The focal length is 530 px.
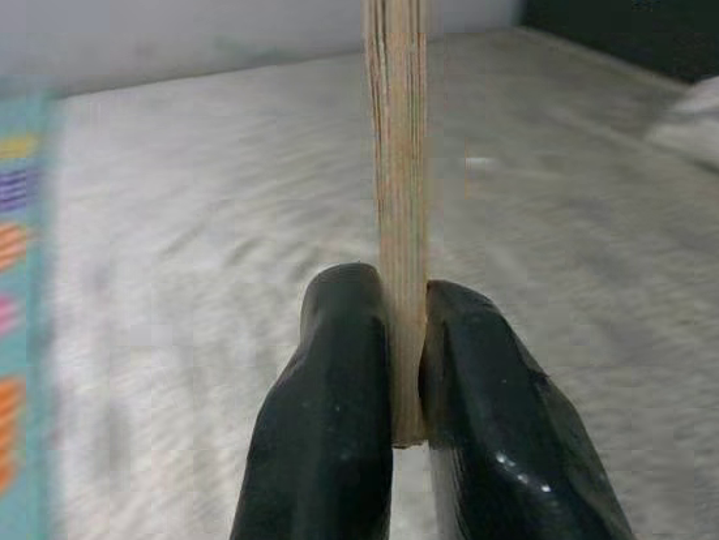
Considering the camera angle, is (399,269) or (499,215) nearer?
(399,269)

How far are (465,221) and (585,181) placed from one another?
8.90 inches

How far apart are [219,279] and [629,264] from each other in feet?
1.631

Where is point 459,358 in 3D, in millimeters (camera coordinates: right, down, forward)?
(14, 12, 72)

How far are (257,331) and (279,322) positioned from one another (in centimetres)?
2.6

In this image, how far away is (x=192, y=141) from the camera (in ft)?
3.077

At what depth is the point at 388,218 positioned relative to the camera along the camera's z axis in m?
0.087

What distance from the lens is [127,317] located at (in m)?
0.591

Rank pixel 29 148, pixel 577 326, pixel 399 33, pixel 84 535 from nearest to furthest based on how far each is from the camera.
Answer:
pixel 399 33, pixel 84 535, pixel 577 326, pixel 29 148

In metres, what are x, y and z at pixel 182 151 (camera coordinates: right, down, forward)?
(-0.303, -0.202, 0.907)

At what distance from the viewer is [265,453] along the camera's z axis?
0.212 feet

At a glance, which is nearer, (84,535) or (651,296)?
(84,535)

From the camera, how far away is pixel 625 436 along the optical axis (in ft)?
1.492

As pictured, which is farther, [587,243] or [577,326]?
[587,243]

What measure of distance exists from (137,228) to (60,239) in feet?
0.326

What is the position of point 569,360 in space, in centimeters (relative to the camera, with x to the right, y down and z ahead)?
(20.9, 9.0, 52.3)

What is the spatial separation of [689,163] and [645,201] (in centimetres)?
16.7

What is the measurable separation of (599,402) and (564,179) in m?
0.428

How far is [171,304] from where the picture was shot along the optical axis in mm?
606

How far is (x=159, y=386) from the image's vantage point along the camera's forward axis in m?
0.514

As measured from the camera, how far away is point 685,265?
63.8 cm

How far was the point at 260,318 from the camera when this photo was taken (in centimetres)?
58.3

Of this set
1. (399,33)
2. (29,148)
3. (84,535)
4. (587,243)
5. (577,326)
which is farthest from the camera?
(29,148)
